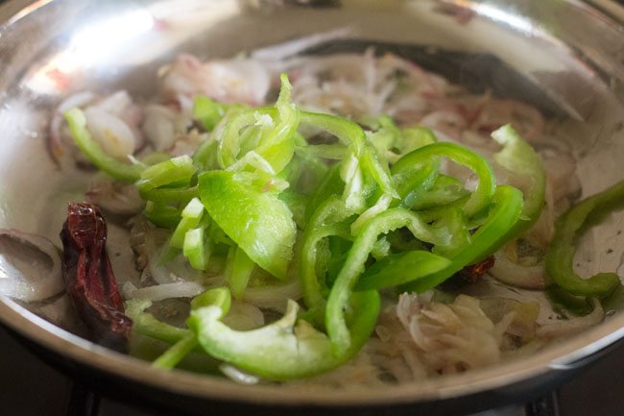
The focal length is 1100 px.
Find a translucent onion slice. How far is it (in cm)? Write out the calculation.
Location: (163, 291)
Edge pixels: (124, 293), (204, 288)
Apparent size = sqrt((204 - 124)**2 + (293 - 288)**2) = 80 px
Real size ~ 2.7 cm
Distance from the camera = focal length * real size / apparent size = 1100 * 2.7 / 80 = 37.1 cm
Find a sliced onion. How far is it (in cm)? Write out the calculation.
Location: (299, 44)
Edge pixels: (252, 57), (352, 30)
Apparent size = sqrt((352 - 252)**2 + (57 - 30)**2) = 104 px
Real size ~ 4.8 cm
Distance from the camera = focal length * real size / apparent size = 1100 * 4.8 / 104 = 50.8 cm
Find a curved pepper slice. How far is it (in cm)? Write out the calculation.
Location: (283, 341)
Edge pixels: (201, 345), (370, 335)
Apparent size = sqrt((370 - 201)**2 + (345 - 335)**2) = 169 px
Real size ~ 5.1 cm
Distance from the camera = focal length * real size / apparent size = 1100 * 5.1 / 169 = 33.2 cm
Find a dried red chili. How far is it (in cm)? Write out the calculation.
Location: (93, 276)
Edge pixels: (72, 203), (114, 349)
Apparent size = sqrt((114 - 72)**2 + (349 - 203)**2) = 152 px
Real size ~ 5.1 cm
Distance from the camera = focal length * real size / apparent size = 1100 * 5.1 / 152 = 36.9 cm
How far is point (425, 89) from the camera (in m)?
0.485
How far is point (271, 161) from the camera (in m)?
0.372
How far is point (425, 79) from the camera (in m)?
0.490
